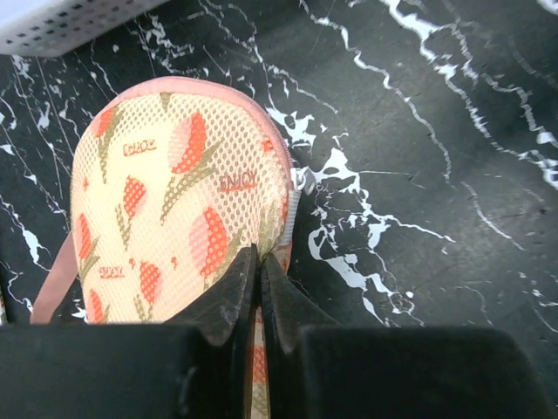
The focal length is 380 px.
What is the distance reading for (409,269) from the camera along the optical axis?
0.24 m

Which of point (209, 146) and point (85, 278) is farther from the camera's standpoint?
point (85, 278)

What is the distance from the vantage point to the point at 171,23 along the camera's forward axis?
26.7 centimetres

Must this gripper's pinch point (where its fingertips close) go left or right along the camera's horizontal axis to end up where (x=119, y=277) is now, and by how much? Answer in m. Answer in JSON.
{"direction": "left", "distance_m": 0.075}

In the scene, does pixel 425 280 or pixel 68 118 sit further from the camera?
pixel 68 118

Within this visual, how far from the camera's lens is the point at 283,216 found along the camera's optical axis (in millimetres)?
143

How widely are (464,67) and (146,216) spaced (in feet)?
0.68

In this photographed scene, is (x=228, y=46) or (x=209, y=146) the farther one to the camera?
(x=228, y=46)

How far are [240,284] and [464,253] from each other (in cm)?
18.3

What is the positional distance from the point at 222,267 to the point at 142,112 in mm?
88

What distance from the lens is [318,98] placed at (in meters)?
0.25

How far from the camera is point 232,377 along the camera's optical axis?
76mm

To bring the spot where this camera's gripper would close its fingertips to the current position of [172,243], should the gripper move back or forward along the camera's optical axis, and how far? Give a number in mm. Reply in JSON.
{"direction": "forward", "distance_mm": 23}

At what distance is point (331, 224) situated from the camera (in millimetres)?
252

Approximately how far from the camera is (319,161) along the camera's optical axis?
25.2cm

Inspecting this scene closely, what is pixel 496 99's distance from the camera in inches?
9.12

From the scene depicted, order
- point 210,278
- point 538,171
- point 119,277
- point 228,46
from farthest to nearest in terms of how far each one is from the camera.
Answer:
point 228,46
point 538,171
point 119,277
point 210,278

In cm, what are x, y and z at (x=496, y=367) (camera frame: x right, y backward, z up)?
(1.8, -3.2, -1.3)

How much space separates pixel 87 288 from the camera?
0.20 meters

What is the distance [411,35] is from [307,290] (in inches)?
6.95

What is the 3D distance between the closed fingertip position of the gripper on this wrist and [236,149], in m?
0.05

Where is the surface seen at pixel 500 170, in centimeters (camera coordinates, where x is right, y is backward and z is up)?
(13.4, -23.3, 2.4)

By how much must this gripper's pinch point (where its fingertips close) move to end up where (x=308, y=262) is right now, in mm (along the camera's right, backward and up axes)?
(28, -107, -15)

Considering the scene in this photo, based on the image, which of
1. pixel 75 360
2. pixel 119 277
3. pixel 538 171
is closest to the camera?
pixel 75 360

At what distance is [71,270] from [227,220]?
0.19 m

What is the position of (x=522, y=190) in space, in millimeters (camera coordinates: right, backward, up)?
(147, -231, 11)

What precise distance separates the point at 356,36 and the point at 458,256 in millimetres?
154
